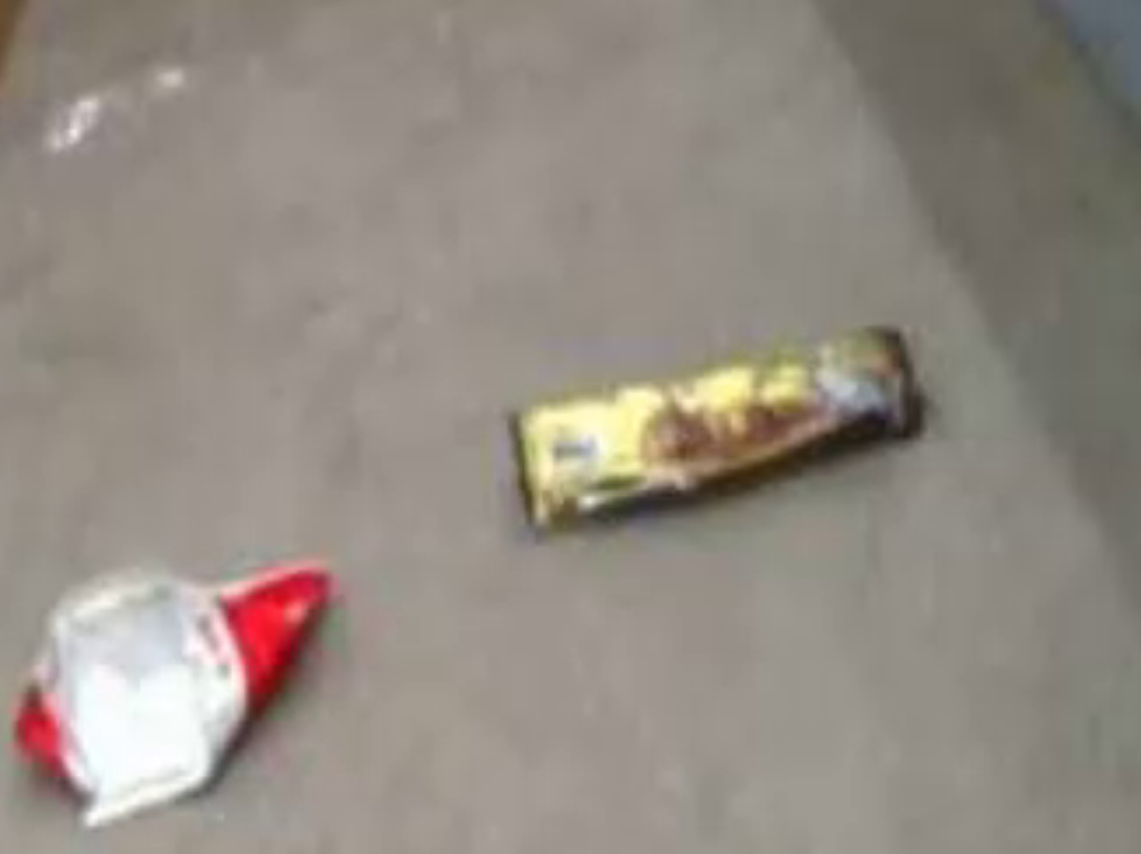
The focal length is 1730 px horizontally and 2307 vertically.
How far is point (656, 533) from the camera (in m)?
0.850
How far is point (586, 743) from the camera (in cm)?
76.3
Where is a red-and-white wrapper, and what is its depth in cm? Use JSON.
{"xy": [155, 670], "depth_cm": 83.1}
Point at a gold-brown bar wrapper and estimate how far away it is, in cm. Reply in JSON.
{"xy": [610, 449], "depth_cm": 87.9}
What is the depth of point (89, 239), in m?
1.285
